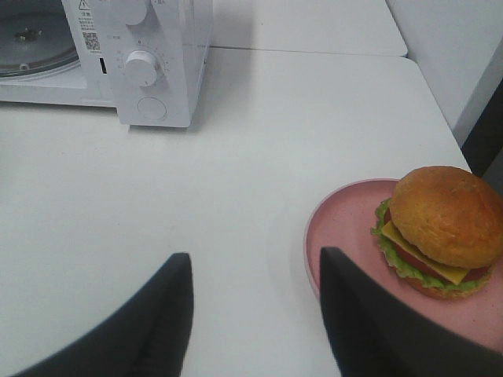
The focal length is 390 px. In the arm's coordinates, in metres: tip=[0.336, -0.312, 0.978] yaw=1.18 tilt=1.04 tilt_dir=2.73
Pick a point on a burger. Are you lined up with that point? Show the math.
Burger: at (444, 228)
Where the gripper would land if it went straight down: below the picture
Gap right in the picture ≈ 0.175 m
Gap up in the picture ≈ 0.123 m
Picture right, in the arm's axes = (cos(yaw), sin(yaw)) = (cos(1.18), sin(1.18)) = (0.381, 0.925)
Picture up, in the arm's axes = (-sin(yaw), cos(yaw)) = (-0.925, 0.381)
Move = gap right × picture right + gap up × picture up = 0.175 × (0.381, 0.925) + 0.123 × (-0.925, 0.381) = (-0.047, 0.209) m
Target = tip + move = (0.336, -0.312) + (-0.047, 0.209) = (0.289, -0.103) m
Length of the move = √((-0.047)² + 0.209²) = 0.214 m
Lined up (within 0.02 m)? 0.214 ≥ 0.02, so no
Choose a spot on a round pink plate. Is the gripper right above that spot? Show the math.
Round pink plate: at (346, 228)
Where the gripper would land if it went straight down: below the picture
Gap right in the picture ≈ 0.117 m
Gap up in the picture ≈ 0.167 m
Picture right, in the arm's axes = (cos(yaw), sin(yaw)) = (cos(1.18), sin(1.18)) = (0.381, 0.925)
Picture up, in the arm's axes = (-sin(yaw), cos(yaw)) = (-0.925, 0.381)
Move = gap right × picture right + gap up × picture up = 0.117 × (0.381, 0.925) + 0.167 × (-0.925, 0.381) = (-0.110, 0.172) m
Target = tip + move = (0.336, -0.312) + (-0.110, 0.172) = (0.226, -0.140) m
Length of the move = √((-0.110)² + 0.172²) = 0.204 m
Lined up (within 0.02 m)? 0.204 ≥ 0.02, so no
